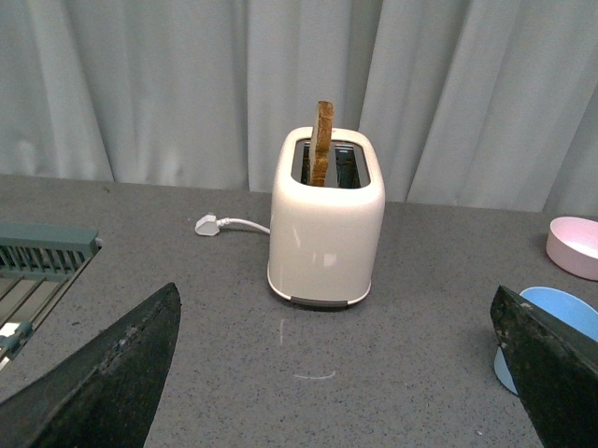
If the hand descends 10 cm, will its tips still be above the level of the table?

Yes

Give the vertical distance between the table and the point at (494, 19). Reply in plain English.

The point at (494, 19) is 31.9 cm above the table.

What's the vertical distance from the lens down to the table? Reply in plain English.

The camera is 34.9 cm above the table.

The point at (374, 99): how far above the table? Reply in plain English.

The point at (374, 99) is 19.3 cm above the table.

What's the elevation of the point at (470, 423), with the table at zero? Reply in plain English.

The point at (470, 423) is 0.0 cm above the table.

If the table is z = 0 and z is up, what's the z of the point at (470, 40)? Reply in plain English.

Measured up from the table, the point at (470, 40) is at 29.0 cm.

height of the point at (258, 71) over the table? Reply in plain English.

Measured up from the table, the point at (258, 71) is at 22.5 cm.

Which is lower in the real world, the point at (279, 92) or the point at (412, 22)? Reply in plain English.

Of the point at (279, 92) and the point at (412, 22), the point at (279, 92) is lower.

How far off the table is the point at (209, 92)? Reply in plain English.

Measured up from the table, the point at (209, 92) is at 18.6 cm.

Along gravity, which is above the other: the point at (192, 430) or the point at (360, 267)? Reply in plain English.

Of the point at (192, 430) and the point at (360, 267), the point at (360, 267) is higher.

